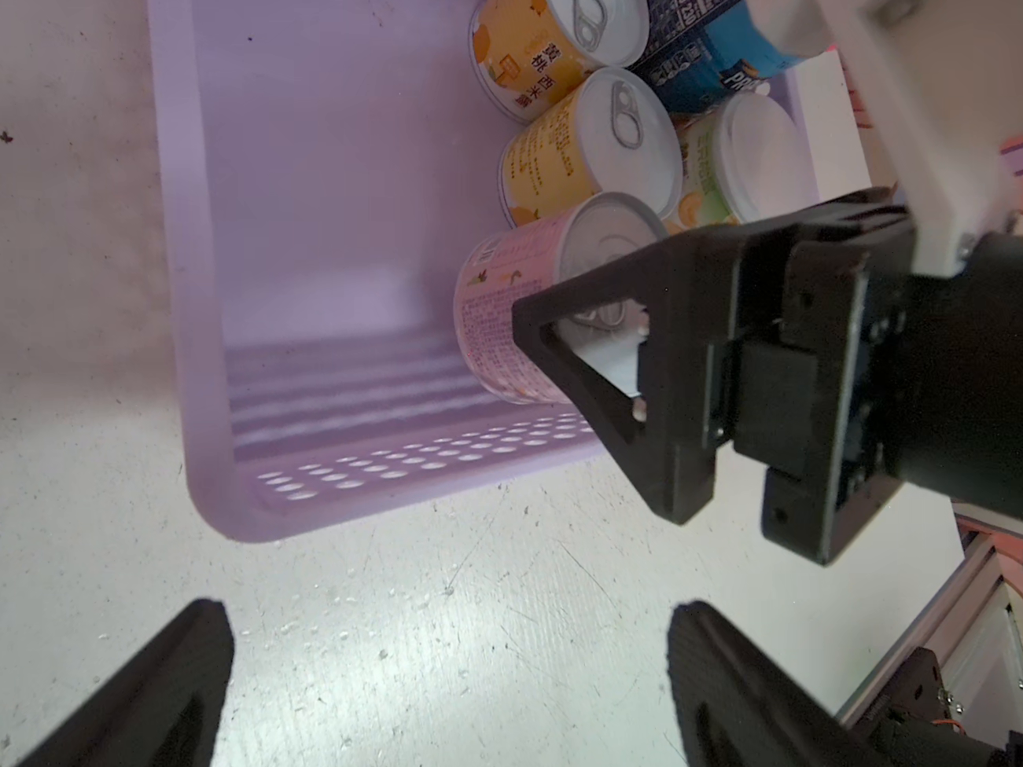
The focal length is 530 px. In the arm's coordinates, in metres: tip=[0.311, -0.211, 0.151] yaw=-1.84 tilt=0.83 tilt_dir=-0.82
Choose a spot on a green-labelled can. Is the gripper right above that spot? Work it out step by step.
Green-labelled can: pixel (702, 177)
Where the gripper would land: (276, 535)
Gap right in the picture ~ 0.188 m
Gap up in the picture ~ 0.161 m
Picture right, in the arm's axes = (cos(yaw), sin(yaw)) = (cos(-1.84), sin(-1.84)) = (-0.266, -0.964)
Picture up, in the arm's axes = (-sin(yaw), cos(yaw)) = (0.964, -0.266)
Move = gap right * picture right + gap up * picture up = 0.188 * (-0.266, -0.964) + 0.161 * (0.964, -0.266) = (0.105, -0.224) m
Target = tip + move = (0.311, -0.211) + (0.105, -0.224) = (0.416, -0.435) m
Length of the move = sqrt(0.105**2 + (-0.224)**2) = 0.247 m
Lined up (within 0.02 m)? 0.247 >= 0.02, so no
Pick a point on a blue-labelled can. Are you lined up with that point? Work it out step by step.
Blue-labelled can: pixel (702, 32)
Where the gripper would land: (276, 535)
Gap right in the picture ~ 0.174 m
Gap up in the picture ~ 0.223 m
Picture right, in the arm's axes = (cos(yaw), sin(yaw)) = (cos(-1.84), sin(-1.84)) = (-0.266, -0.964)
Picture up, in the arm's axes = (-sin(yaw), cos(yaw)) = (0.964, -0.266)
Move = gap right * picture right + gap up * picture up = 0.174 * (-0.266, -0.964) + 0.223 * (0.964, -0.266) = (0.169, -0.227) m
Target = tip + move = (0.311, -0.211) + (0.169, -0.227) = (0.480, -0.438) m
Length of the move = sqrt(0.169**2 + (-0.227)**2) = 0.283 m
Lined up (within 0.02 m)? 0.283 >= 0.02, so no
